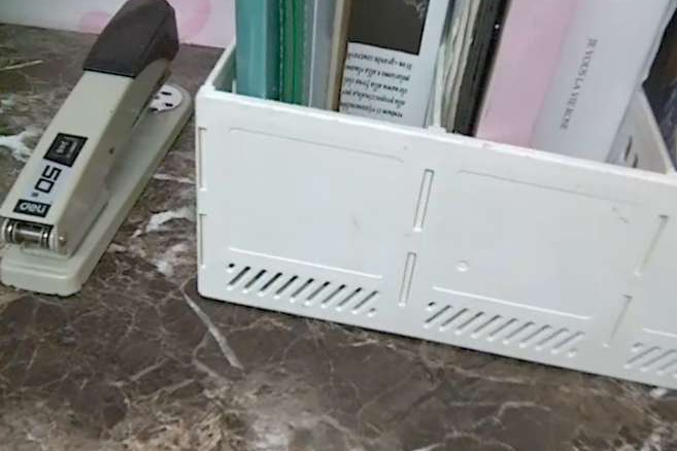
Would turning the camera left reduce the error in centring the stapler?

yes

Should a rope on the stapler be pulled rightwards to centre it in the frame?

yes

